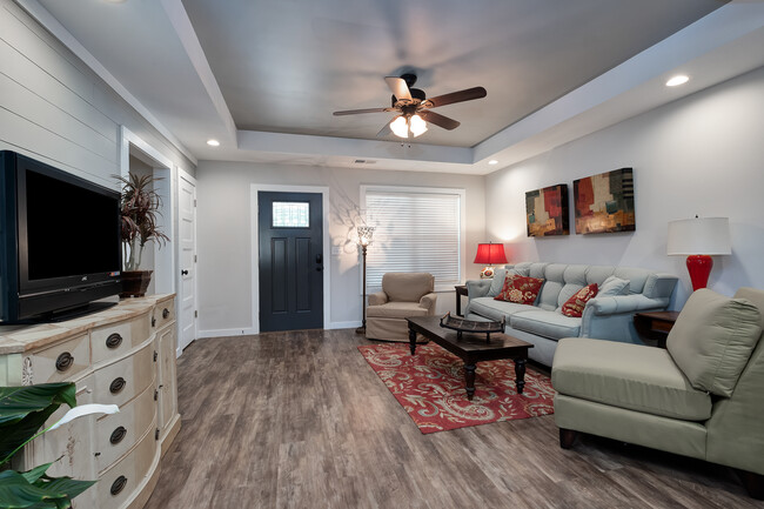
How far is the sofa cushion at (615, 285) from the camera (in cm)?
321.1
